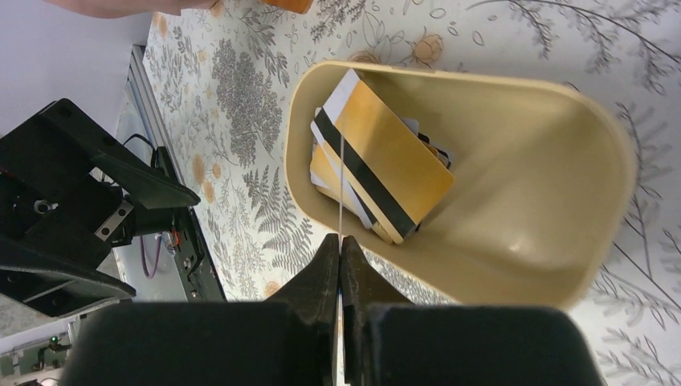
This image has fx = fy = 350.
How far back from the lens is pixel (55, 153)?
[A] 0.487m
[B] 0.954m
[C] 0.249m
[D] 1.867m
[C] 0.249m
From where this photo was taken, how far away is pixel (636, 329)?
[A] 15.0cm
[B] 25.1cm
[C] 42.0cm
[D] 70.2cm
[A] 15.0cm
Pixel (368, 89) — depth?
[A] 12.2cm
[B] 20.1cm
[B] 20.1cm
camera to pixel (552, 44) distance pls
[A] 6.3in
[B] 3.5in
[A] 6.3in
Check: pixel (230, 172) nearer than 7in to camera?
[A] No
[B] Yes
[A] No
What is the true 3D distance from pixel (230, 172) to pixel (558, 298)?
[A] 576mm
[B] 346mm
[B] 346mm
